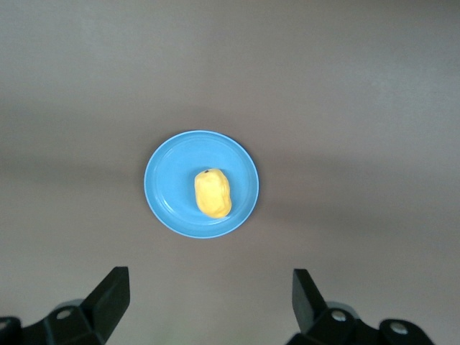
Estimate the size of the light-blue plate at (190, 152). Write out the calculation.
Real span: about 19.8 cm
Edge pixels: (144, 184), (258, 184)
Span in pixels = 258 - 144 = 114 px
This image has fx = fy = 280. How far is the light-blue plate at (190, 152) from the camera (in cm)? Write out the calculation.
Depth = focal length * real span / span in pixels = 280 * 19.8 / 114 = 48.6 cm
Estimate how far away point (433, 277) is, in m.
0.553
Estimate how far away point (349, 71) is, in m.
0.450
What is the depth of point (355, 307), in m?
0.575
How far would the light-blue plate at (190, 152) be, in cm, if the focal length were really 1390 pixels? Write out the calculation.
Depth = focal length * real span / span in pixels = 1390 * 19.8 / 114 = 241.4 cm
